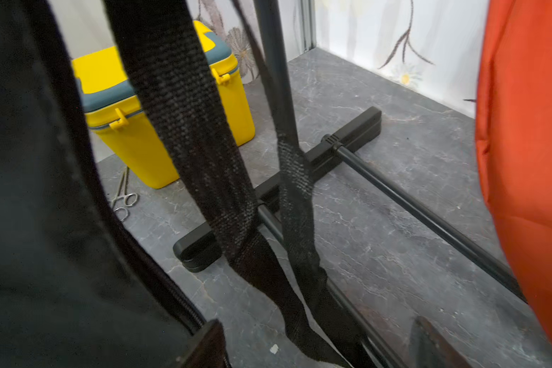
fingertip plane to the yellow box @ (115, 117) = 25.2 centimeters
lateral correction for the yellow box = left
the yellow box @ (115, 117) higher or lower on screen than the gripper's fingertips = higher
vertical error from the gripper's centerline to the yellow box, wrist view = 3.8 centimeters up
